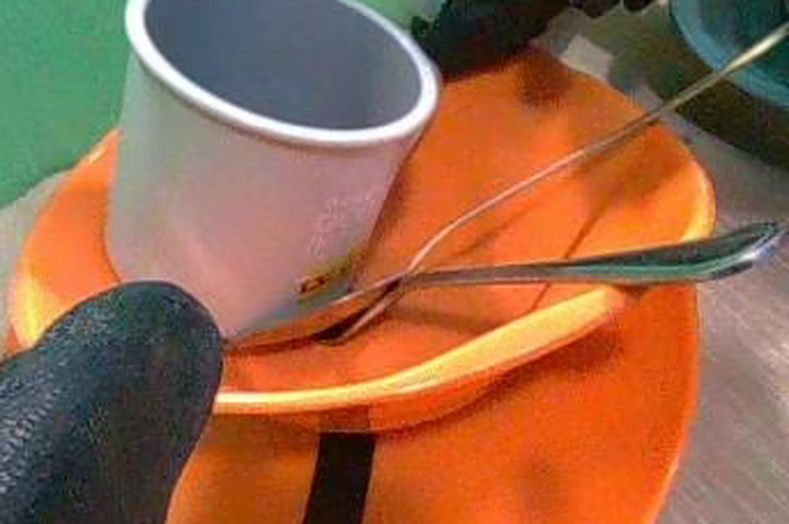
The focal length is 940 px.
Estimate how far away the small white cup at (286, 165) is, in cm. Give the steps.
True size ~ 6.9 cm
Opposite edges: (127, 85), (377, 212)
Size in pixels = sqrt((377 - 127)**2 + (212 - 85)**2) = 280 px
Depth = focal length * true size / size in pixels = 940 * 6.9 / 280 = 23.2 cm
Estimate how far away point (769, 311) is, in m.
0.277
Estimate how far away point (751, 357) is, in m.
0.266
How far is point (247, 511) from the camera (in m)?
0.249
